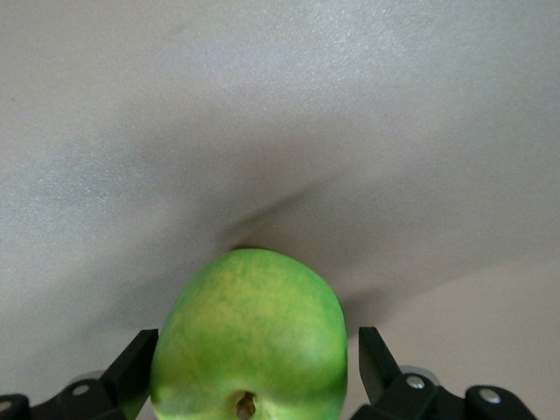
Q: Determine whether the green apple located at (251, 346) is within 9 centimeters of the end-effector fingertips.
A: yes
